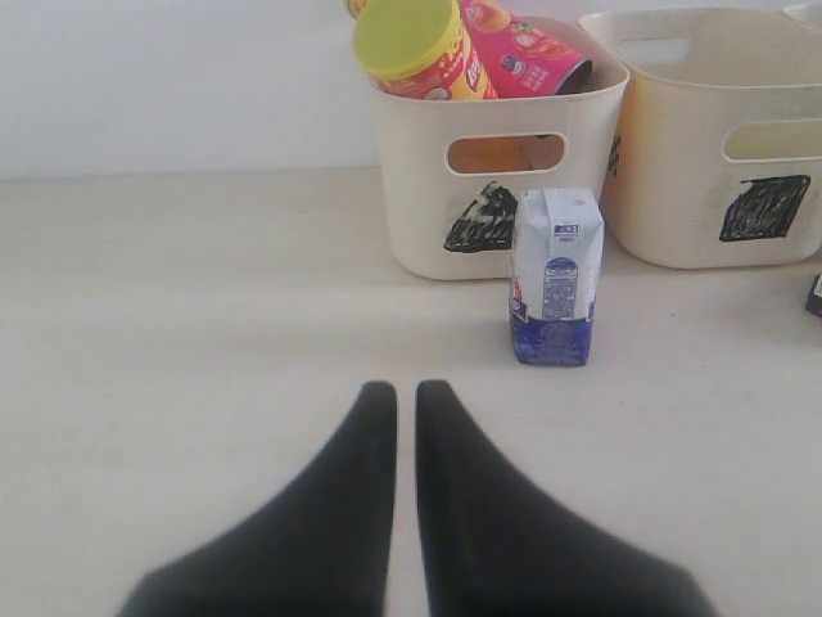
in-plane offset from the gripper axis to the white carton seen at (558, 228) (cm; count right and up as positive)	(8.0, -2.3)
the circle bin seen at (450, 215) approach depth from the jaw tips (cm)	33.3
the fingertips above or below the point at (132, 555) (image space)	above
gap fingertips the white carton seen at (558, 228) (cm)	24.7
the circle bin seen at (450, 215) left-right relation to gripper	right
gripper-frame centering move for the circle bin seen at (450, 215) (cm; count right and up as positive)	(2.8, -4.2)
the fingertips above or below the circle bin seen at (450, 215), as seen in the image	below
